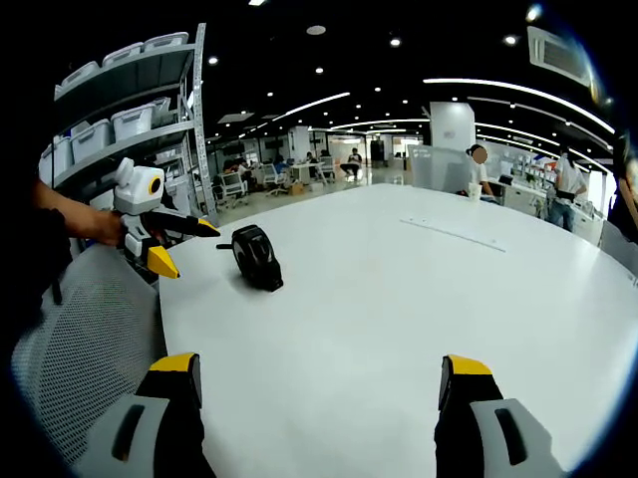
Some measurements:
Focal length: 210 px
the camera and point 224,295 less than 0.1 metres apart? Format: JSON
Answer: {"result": false}
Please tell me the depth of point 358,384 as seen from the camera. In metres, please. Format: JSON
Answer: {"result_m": 0.16}
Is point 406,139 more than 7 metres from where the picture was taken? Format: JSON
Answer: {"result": false}
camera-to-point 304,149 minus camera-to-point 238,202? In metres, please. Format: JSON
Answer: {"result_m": 0.79}
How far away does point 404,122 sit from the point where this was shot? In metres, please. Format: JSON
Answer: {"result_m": 4.63}
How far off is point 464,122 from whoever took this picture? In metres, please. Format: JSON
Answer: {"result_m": 3.33}
